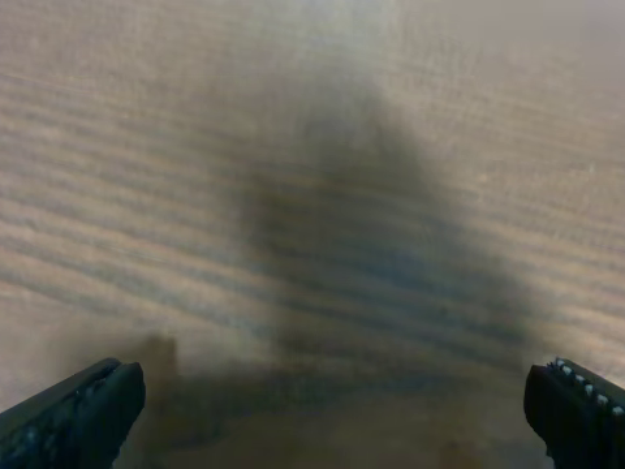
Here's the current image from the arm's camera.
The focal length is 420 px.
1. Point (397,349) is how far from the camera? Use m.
The depth is 0.120 m.
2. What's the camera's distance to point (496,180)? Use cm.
Its depth is about 14.1 cm.
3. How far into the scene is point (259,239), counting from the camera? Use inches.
Close to 5.1 in.
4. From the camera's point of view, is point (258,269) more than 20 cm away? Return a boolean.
False
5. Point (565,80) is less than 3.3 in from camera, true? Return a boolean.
False
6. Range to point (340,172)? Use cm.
I'd say 13.8 cm.
